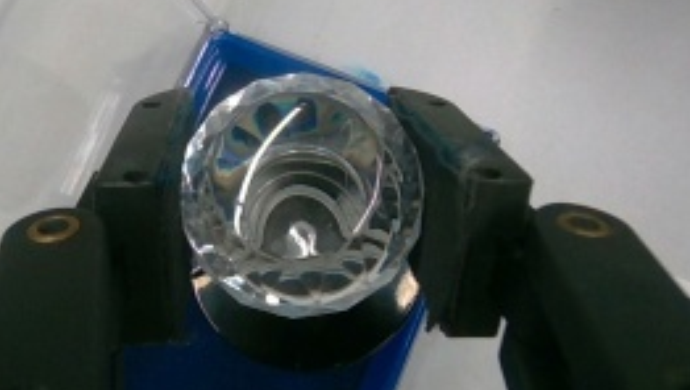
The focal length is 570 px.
Question: What depth would a depth sensor at the camera report for the surface at (219, 204)?
Answer: around 9.7 centimetres

Question: Compare the stamp at (301, 196) with the surface at (61, 101): which one is closer to the camera?
Answer: the stamp at (301, 196)

Question: Camera-to-surface at (427, 383) range?
Answer: around 15.9 centimetres

Question: How much larger is the depth of the surface at (688, 280) than that of the surface at (441, 293)?
Answer: around 7.5 centimetres

Question: Does the gap between the lens and the surface at (338, 69) exceed 11 centimetres? Answer yes or no.
Answer: yes

Question: the depth at the surface at (85, 164)?
Answer: around 16.4 centimetres

Question: distance between the surface at (338, 69) and the stamp at (301, 196)?
Answer: around 8.1 centimetres

